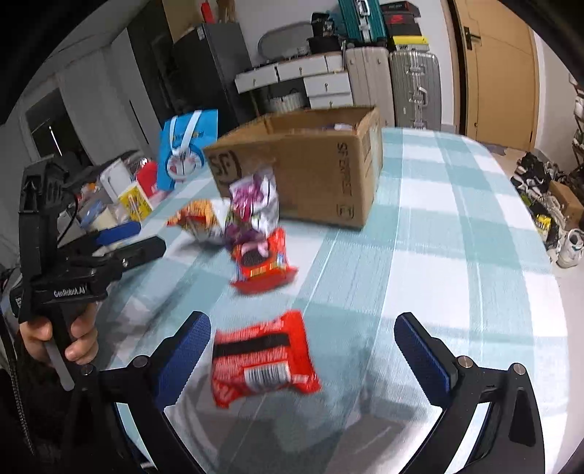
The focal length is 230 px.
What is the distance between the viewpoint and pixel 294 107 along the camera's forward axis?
6.802ft

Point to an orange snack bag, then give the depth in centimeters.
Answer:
(197, 218), 23.7 centimeters

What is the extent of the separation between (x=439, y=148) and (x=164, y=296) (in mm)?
569

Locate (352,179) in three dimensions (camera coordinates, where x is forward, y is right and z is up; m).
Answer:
(0.206, 0.048, 0.070)

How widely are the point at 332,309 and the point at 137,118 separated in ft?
13.68

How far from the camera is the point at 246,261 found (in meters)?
0.22

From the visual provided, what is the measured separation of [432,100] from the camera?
3.969 ft

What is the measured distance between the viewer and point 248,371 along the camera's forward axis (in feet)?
0.46

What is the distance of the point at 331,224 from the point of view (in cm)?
27.3

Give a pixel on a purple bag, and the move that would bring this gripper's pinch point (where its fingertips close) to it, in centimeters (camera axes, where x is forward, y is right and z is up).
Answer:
[252, 200], offset (9.8, -5.4, 9.1)

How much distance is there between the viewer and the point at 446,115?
5.345 feet

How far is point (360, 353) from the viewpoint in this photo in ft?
0.53

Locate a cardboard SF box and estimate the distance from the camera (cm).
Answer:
[310,171], 21.8 cm

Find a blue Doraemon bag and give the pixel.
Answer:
[186,146]

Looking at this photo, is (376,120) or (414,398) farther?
(376,120)

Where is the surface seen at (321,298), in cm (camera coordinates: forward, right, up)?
(20.5, 1.8, -4.2)

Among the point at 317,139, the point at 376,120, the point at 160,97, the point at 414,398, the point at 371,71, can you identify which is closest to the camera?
the point at 414,398

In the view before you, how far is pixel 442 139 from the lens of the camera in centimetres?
41.3

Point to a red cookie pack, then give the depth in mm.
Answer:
[261, 262], 211 mm

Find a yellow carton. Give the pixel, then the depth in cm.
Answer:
(135, 202), 54.3 cm

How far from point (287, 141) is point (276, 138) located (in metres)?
0.01

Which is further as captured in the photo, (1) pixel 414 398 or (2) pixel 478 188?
(2) pixel 478 188

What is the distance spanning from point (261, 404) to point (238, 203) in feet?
0.66
